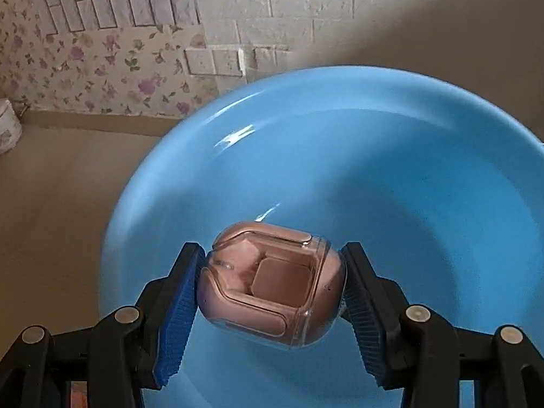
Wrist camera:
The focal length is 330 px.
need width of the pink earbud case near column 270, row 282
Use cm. 4.4 cm
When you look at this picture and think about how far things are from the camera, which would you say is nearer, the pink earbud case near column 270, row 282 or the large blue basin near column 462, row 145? the pink earbud case
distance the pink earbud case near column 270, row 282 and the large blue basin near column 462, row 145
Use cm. 17.2 cm
